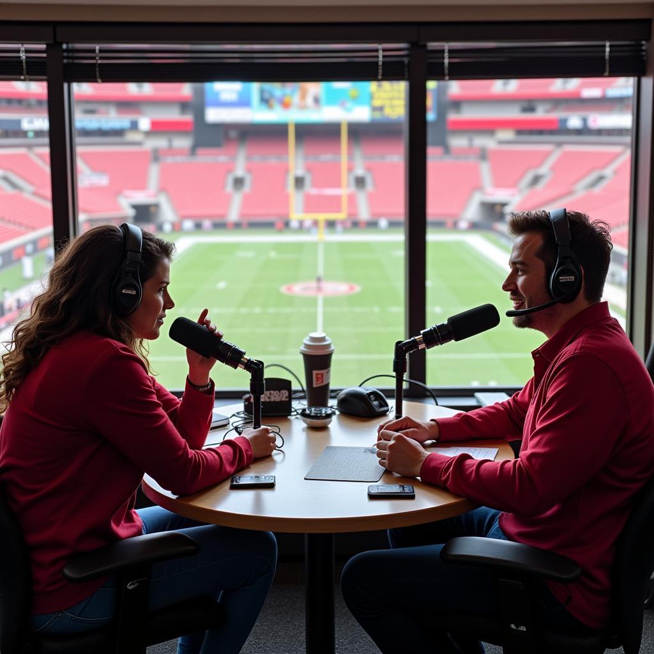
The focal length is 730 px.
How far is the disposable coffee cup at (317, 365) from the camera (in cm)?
206.4
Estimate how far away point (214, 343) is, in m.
1.679
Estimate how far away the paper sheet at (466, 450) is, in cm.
174.3
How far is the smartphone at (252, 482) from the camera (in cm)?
153.7
